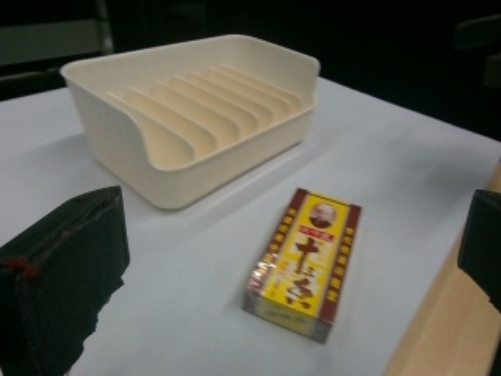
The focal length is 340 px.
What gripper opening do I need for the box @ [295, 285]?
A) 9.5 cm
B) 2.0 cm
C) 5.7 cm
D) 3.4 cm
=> C
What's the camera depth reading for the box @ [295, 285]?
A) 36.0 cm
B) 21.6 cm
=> B
